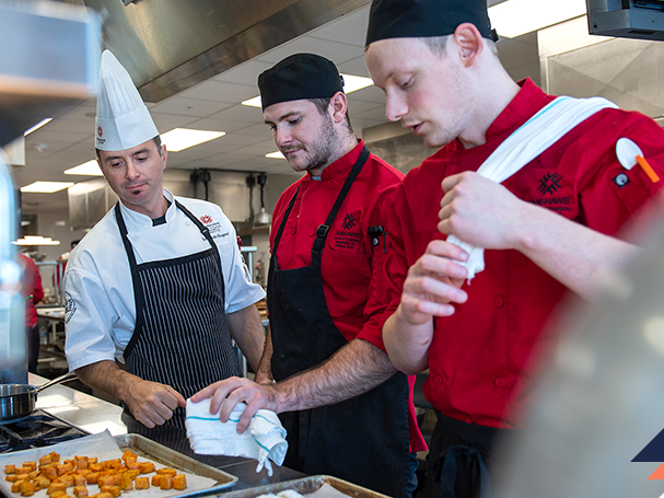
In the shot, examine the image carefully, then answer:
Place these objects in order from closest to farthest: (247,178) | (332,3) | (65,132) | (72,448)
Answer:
1. (332,3)
2. (72,448)
3. (65,132)
4. (247,178)

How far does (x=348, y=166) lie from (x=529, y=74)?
4100 millimetres

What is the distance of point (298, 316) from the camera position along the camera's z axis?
1.67 metres

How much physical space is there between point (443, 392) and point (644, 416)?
779mm

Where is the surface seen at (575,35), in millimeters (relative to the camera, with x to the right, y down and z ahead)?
(1458, -1278, 3943)

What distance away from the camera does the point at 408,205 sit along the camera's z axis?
3.94ft

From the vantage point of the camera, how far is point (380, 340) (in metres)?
1.26

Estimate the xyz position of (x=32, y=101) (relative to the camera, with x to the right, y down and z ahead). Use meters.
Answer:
(-0.41, -0.20, 0.86)

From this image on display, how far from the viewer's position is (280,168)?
30.4ft

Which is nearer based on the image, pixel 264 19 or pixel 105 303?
pixel 264 19

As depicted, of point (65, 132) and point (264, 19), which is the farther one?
point (65, 132)

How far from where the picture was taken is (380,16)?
1.04m

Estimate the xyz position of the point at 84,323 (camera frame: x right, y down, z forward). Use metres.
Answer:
(-0.67, 0.20, 1.72)

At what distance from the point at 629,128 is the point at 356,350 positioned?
66cm

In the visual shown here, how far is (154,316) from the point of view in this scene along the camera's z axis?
176 cm

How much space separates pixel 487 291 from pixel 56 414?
4.77 ft

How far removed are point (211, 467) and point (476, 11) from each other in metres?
0.91

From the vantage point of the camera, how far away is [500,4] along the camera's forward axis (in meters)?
3.88

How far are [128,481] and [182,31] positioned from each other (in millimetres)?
983

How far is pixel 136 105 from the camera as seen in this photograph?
1770 millimetres

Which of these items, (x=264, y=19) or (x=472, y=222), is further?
(x=264, y=19)

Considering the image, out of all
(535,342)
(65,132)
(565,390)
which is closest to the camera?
(565,390)

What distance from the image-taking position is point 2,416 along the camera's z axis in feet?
5.46
